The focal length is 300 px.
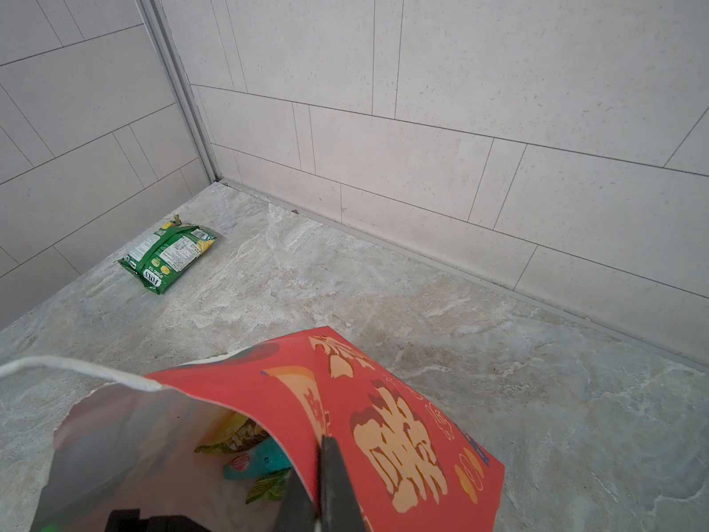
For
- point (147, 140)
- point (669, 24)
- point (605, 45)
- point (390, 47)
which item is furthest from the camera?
point (147, 140)

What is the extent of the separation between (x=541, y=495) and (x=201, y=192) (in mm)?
803

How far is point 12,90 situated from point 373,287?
0.670 m

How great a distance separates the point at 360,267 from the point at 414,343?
0.160 m

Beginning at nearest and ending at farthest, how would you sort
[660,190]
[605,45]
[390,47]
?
1. [605,45]
2. [660,190]
3. [390,47]

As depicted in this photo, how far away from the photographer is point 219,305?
0.477 m

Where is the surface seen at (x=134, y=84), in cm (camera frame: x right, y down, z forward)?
(-45.4, -34.9, 58.3)

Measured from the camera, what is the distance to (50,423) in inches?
13.72

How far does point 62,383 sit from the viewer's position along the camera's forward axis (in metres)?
0.386

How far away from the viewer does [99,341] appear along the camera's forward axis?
17.09 inches

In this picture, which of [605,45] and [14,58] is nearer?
[605,45]

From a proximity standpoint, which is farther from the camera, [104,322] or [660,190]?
[104,322]

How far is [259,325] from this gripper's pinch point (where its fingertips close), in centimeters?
38.8

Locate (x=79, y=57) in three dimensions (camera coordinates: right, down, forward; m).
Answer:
(-0.496, -0.353, 0.505)

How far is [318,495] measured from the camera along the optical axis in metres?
0.070

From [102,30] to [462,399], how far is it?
0.828 m

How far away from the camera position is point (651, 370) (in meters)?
0.410

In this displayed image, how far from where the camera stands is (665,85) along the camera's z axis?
1.037 ft

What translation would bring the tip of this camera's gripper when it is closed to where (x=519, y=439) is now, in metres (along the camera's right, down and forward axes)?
(0.197, 0.128, 0.262)

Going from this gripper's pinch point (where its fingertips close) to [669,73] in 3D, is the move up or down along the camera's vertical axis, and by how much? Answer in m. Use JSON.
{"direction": "up", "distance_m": 0.213}

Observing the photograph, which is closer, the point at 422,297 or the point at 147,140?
the point at 422,297

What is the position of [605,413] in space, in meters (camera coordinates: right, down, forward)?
(0.287, 0.160, 0.373)

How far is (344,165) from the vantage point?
0.555 meters

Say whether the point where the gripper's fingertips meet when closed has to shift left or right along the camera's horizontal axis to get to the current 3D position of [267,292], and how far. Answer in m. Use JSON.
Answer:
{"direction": "left", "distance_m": 0.139}

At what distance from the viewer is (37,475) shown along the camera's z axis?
30.7cm

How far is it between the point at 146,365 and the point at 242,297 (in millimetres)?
169

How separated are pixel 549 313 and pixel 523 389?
0.426 ft
